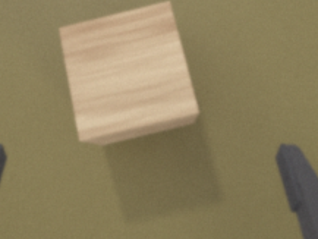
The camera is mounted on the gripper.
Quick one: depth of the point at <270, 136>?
roughly 7.4 inches
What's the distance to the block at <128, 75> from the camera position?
roughly 5.8 inches
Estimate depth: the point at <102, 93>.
roughly 5.8 inches
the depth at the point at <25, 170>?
roughly 7.5 inches
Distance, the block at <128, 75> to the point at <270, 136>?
roughly 3.1 inches
